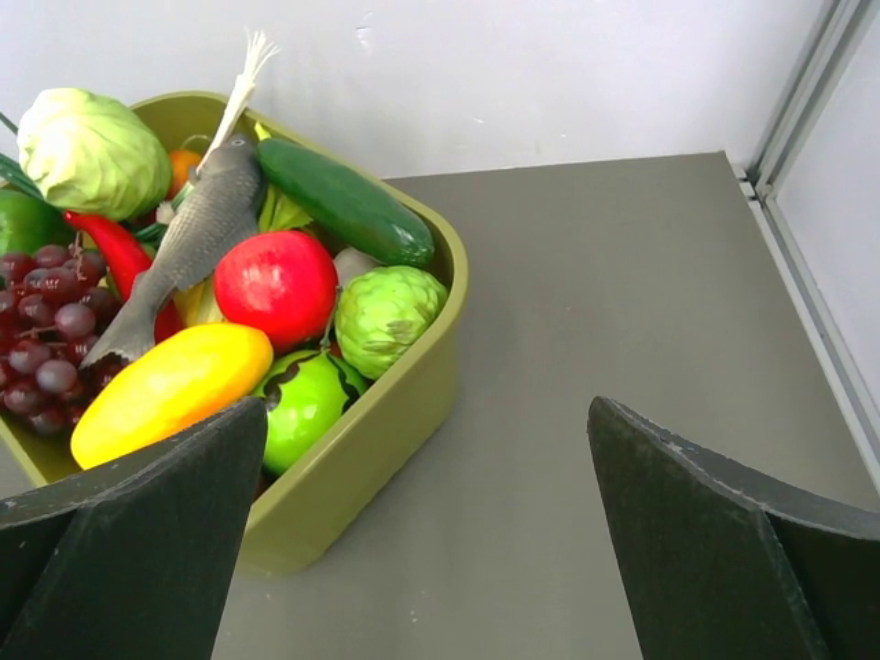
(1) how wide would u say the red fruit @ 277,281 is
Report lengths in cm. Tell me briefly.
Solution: roughly 7.1 cm
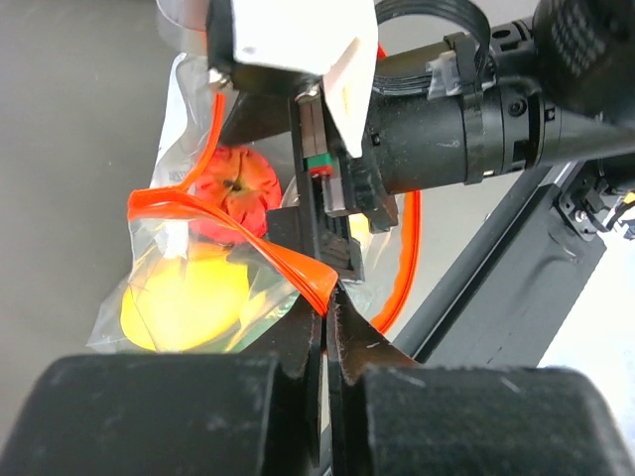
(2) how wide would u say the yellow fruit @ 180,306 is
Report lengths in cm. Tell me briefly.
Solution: roughly 5.9 cm
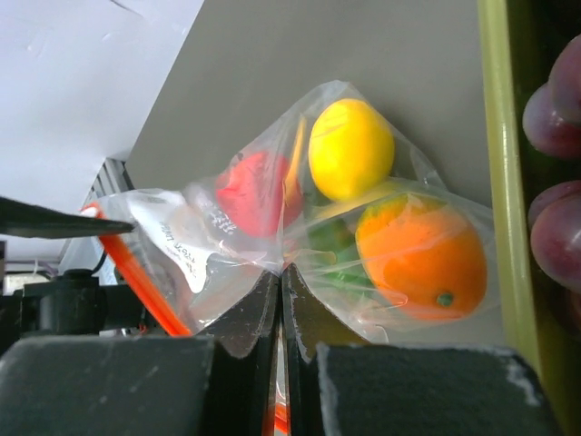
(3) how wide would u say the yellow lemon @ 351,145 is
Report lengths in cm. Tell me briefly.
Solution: roughly 7.4 cm
